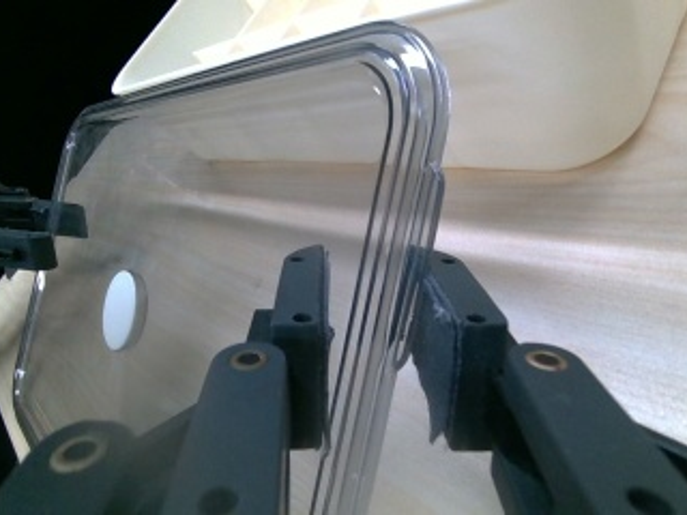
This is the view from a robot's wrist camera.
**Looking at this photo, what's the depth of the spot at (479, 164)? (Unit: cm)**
about 18.1 centimetres

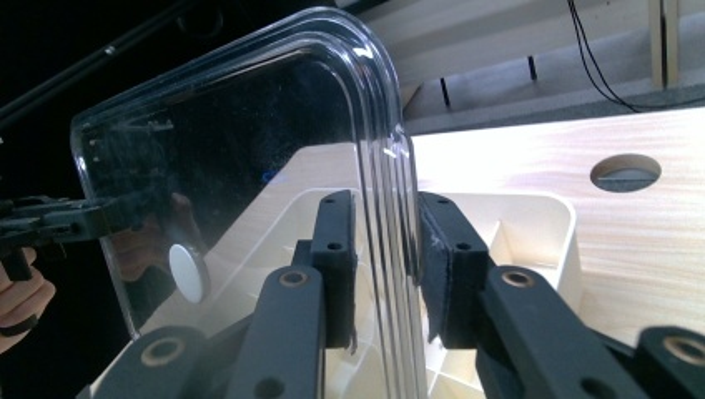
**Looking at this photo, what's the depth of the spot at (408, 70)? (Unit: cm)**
about 162.7 centimetres

